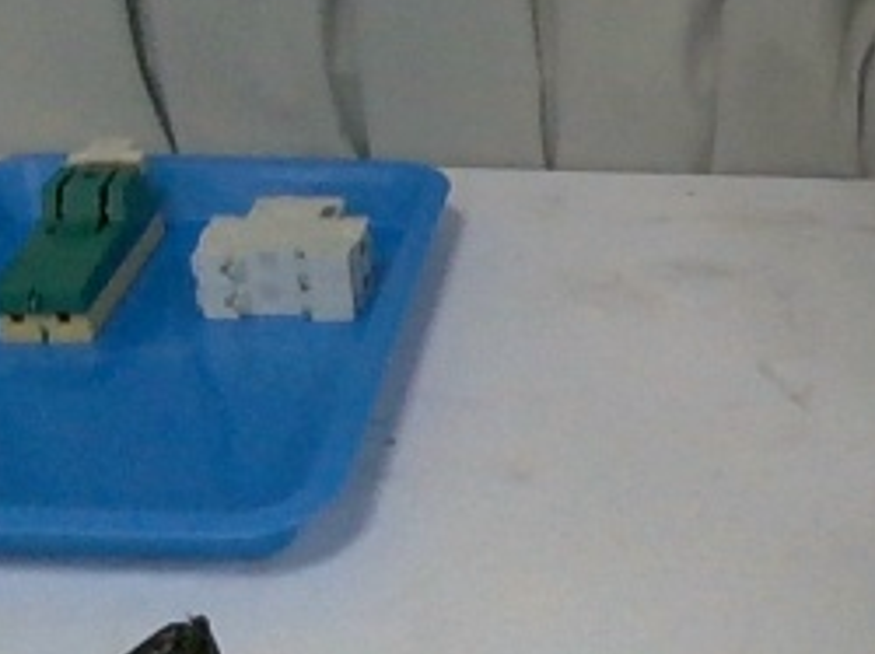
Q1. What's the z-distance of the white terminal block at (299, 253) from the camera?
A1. 64.4 centimetres

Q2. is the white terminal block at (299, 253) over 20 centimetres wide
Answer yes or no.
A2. no

